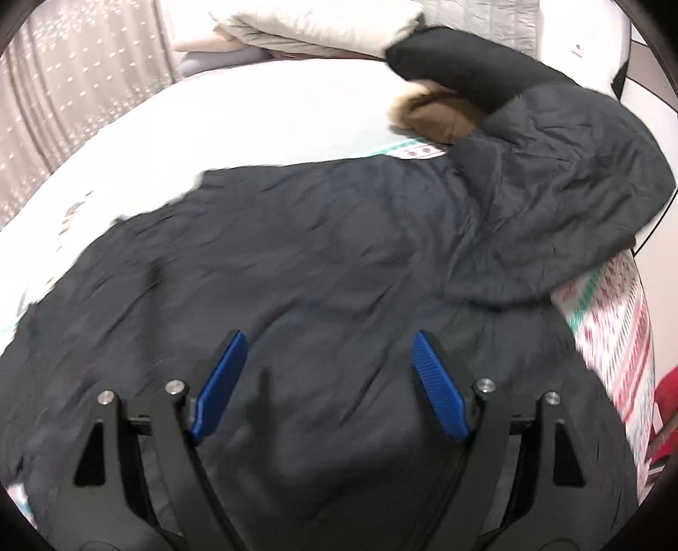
Operator: Which has the larger depth value, point (407, 101) or the dark coat seen at (322, 254)? Reply in plain English. Not visible? Then just say "NOT_FOUND".
Robot: Point (407, 101), it's more distant.
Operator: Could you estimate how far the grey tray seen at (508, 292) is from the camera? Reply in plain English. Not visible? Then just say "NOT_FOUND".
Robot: NOT_FOUND
Operator: Tell me how far into the scene point (384, 112) sits, measured from the camera. Reply in plain English.
Robot: Around 16.6 inches.
